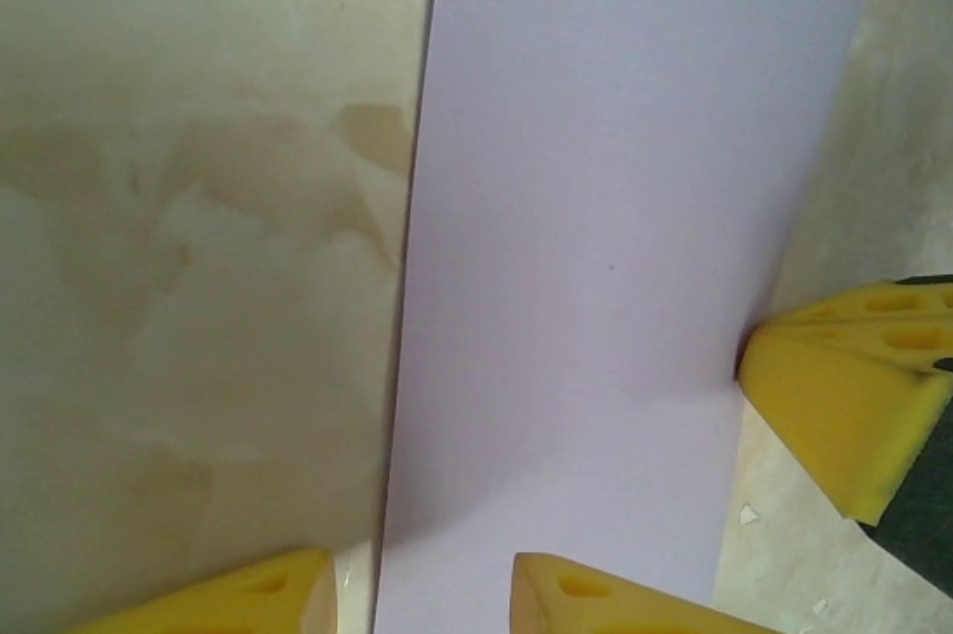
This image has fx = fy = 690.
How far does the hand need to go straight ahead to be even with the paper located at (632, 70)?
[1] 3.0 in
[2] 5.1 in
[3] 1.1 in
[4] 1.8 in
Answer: 4
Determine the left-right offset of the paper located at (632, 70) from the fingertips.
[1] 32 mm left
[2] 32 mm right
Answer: 2
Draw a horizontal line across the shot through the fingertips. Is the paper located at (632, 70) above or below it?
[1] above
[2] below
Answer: 1
